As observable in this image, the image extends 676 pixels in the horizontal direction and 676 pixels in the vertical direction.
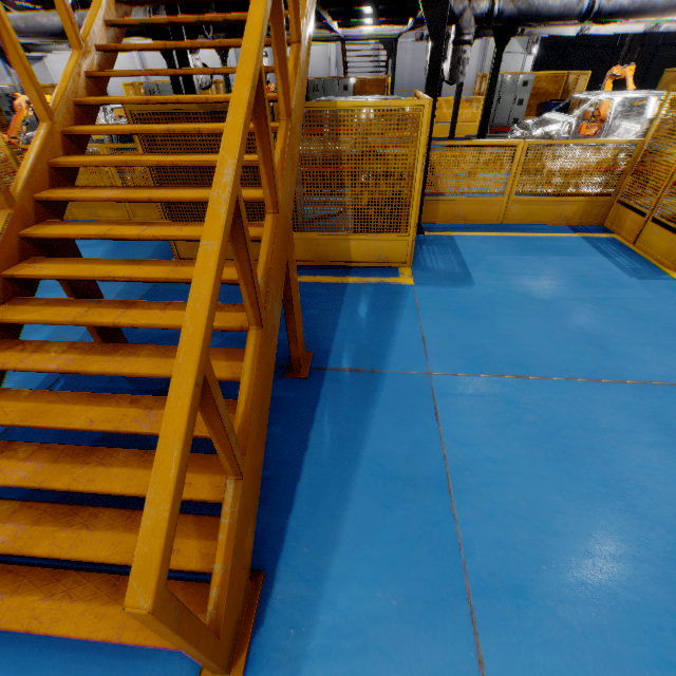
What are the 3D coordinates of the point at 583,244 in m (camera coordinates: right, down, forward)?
(4.42, -1.68, 6.08)

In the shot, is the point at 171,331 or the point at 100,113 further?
the point at 100,113

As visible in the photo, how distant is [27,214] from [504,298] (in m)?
5.27

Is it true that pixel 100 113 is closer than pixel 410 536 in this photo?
No

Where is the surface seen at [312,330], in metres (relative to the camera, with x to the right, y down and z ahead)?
(-0.33, -0.10, 4.26)

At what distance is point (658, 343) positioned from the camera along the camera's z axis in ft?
12.8

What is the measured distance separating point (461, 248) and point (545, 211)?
7.39 ft

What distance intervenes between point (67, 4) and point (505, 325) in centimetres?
549

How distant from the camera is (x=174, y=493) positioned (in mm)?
1215

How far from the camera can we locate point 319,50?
2644cm

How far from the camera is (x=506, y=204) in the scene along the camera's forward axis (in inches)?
265

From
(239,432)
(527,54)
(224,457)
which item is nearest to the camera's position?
(224,457)

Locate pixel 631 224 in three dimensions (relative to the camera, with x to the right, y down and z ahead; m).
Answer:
(5.27, -2.04, 6.08)

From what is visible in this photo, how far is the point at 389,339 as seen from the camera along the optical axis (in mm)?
4078

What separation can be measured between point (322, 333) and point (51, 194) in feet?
9.29

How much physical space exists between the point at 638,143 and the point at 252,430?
7.98 metres

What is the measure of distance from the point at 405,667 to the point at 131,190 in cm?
384

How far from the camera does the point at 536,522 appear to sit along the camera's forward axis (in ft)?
7.95

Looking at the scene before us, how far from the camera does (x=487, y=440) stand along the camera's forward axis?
296 cm

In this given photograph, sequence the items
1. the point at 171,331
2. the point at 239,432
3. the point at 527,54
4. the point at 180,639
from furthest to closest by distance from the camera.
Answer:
the point at 527,54, the point at 171,331, the point at 239,432, the point at 180,639

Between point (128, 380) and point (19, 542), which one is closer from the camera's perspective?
point (19, 542)

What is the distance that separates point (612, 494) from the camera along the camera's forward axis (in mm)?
2566

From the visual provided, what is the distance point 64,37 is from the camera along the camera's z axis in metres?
8.05
